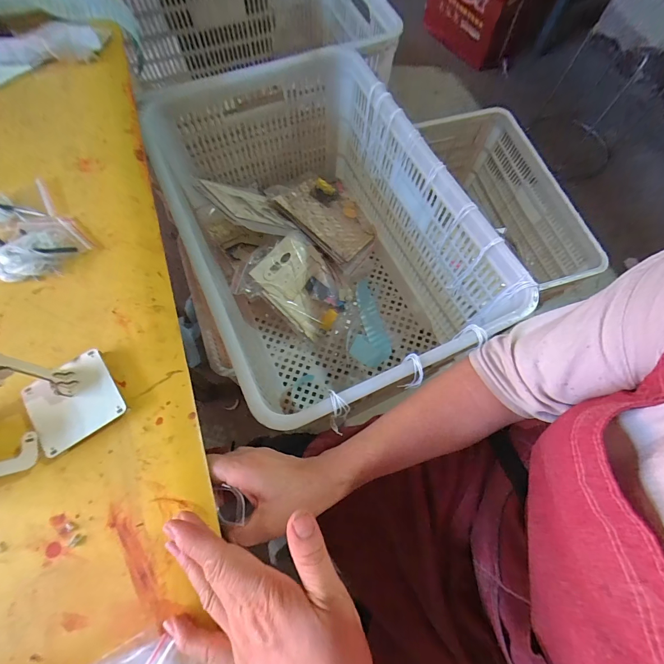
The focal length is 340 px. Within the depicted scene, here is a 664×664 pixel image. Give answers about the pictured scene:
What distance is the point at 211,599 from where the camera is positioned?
9.73 inches

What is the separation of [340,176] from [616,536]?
893mm

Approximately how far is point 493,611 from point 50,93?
84.2 cm

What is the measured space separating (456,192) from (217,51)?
83.6 cm

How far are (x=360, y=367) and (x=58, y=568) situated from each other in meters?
0.56

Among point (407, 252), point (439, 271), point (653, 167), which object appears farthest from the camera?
point (653, 167)

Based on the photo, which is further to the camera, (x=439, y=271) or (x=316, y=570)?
(x=439, y=271)

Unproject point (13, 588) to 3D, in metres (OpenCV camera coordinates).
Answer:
(-0.255, 0.205, 0.270)

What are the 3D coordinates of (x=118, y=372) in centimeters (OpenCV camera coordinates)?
(-21.0, 3.9, 33.1)

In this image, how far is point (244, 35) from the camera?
0.89 m

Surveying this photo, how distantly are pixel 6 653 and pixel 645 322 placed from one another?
1.723 feet

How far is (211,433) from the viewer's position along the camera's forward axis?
1.04 m

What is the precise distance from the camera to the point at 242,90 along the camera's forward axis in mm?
703

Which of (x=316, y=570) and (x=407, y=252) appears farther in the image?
(x=407, y=252)

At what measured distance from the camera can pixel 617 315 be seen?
0.24m

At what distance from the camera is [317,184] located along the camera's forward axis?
83.0cm

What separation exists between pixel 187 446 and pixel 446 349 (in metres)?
0.32

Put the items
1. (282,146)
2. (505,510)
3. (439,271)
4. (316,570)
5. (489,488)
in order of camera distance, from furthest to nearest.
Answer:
(282,146), (439,271), (489,488), (505,510), (316,570)

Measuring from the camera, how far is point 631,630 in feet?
0.65

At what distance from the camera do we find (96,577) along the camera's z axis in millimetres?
273

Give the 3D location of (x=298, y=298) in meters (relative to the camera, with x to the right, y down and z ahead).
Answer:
(-0.075, -0.074, 0.743)

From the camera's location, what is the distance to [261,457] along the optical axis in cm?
32.8

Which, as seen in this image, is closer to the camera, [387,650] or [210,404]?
[387,650]
